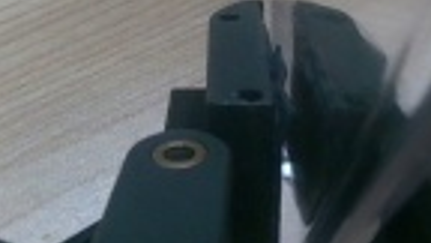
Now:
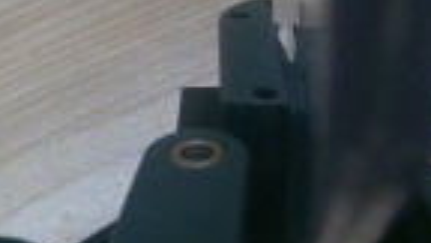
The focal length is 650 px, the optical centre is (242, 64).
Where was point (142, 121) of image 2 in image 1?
[118, 138]
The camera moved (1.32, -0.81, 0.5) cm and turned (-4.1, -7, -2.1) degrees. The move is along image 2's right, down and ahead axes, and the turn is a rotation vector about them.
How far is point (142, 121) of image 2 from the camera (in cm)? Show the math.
Same point in image 1: (118, 138)
Lens distortion: small
Corrected for the turn = (118, 138) rotated by (4.1, 7, 2.1) degrees = (198, 87)
Shift in x = 198 - 142 = 56 px
Pixels from centre = 198 - 242 = -44 px
Depth = (focal length × move right - pixels from centre × move ahead) / shift = (650 × 1.32 - (-44) × 0.5) / 56 = (858 - (-22)) / 56 = 880 / 56 = 15.7 cm
